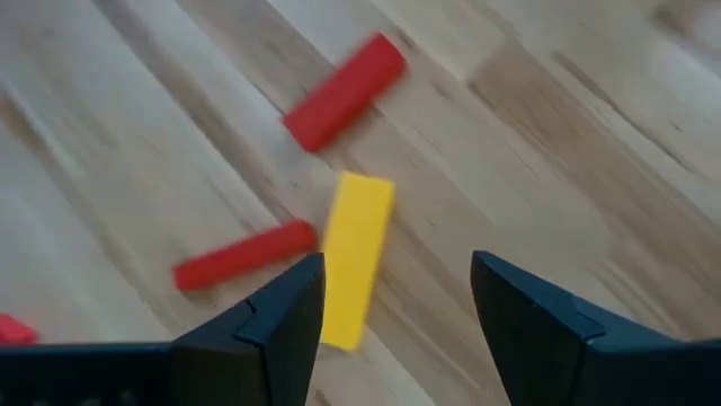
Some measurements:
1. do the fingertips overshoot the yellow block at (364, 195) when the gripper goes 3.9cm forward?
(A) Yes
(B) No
B
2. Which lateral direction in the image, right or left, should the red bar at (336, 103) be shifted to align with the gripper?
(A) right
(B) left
A
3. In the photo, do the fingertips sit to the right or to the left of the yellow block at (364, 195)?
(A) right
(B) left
A
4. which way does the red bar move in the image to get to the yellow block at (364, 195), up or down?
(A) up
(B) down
B
